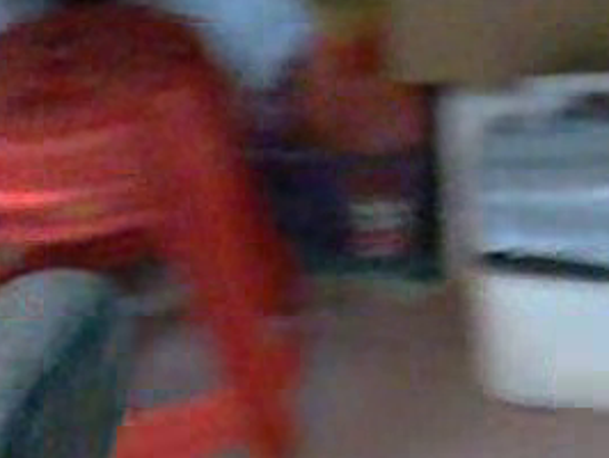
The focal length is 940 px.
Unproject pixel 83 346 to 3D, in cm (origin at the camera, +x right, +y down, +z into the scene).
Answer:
(-2.0, 1.1, 8.7)

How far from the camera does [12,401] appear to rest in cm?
7.3

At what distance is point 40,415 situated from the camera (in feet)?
0.243

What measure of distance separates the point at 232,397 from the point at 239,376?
0.084 ft

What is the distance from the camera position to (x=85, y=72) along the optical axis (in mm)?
886

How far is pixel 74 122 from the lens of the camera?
2.743ft

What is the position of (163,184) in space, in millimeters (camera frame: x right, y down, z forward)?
(-128, -40, 863)

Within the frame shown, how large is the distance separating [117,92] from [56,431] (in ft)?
2.649

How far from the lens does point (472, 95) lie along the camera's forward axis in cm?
111.5

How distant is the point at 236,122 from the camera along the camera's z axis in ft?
3.094

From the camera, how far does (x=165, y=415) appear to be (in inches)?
37.33

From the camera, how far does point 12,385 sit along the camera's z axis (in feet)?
0.246

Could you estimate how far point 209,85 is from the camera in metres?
0.881

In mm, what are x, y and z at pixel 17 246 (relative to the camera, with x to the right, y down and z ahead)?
(-264, 17, 872)
